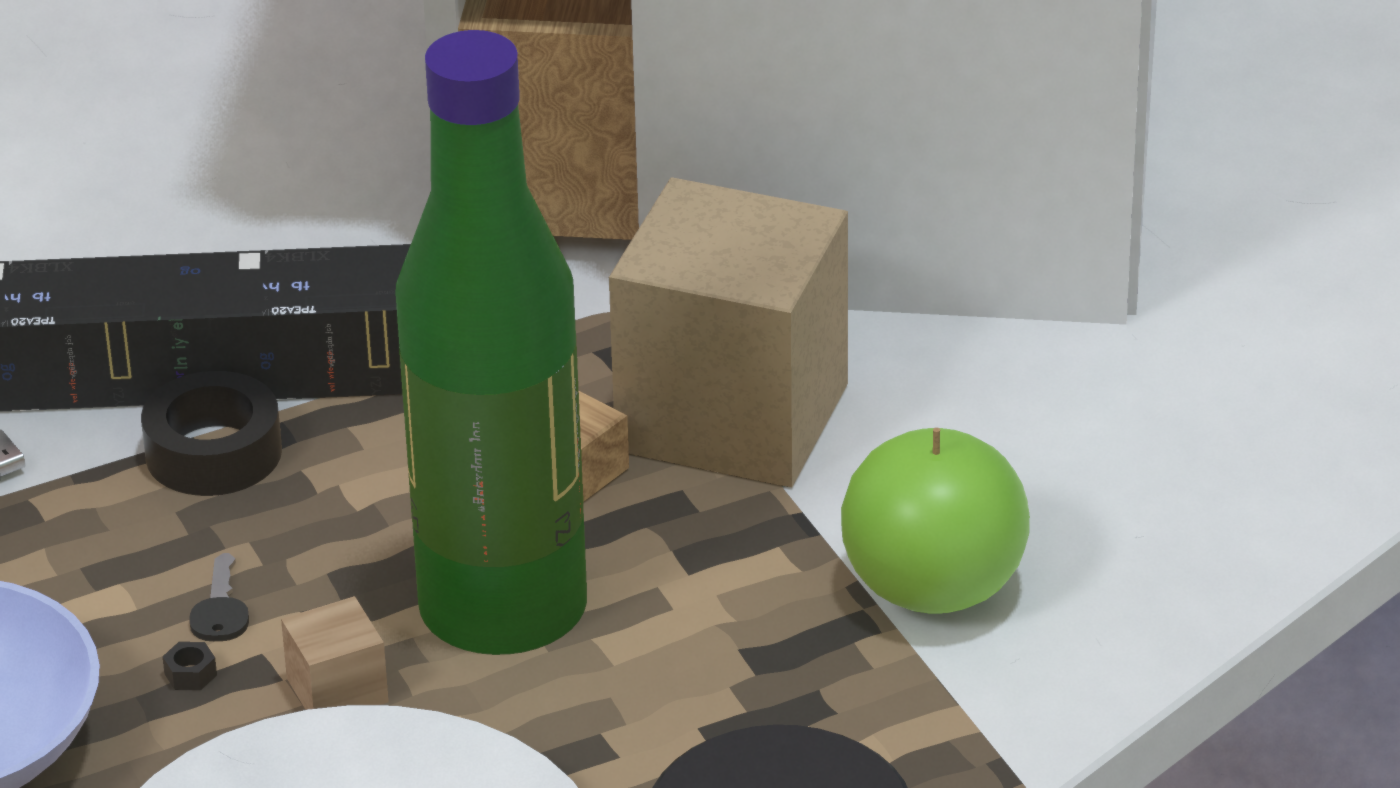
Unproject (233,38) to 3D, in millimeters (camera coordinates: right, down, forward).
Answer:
(-195, -148, 1937)

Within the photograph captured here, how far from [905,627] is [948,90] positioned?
211mm

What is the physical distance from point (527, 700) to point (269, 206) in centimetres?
31.7

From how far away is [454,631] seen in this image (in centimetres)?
162.3

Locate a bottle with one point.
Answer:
[489,374]

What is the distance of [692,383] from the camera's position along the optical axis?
1.68 meters

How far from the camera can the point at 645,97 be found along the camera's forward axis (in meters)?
1.73

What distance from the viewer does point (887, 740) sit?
158.5 centimetres

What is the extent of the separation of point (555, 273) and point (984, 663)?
0.689 ft

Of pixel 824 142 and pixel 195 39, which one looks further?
pixel 195 39

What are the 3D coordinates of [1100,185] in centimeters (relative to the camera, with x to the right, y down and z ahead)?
(14.9, -7.8, 173.1)

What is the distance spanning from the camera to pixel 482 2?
1.76 m

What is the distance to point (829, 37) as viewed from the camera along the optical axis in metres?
1.70

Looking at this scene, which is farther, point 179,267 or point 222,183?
point 222,183

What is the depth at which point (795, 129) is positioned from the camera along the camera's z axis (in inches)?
68.15

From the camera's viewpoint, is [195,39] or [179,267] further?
[195,39]

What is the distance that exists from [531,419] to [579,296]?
230mm

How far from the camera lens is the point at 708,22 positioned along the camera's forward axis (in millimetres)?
1706
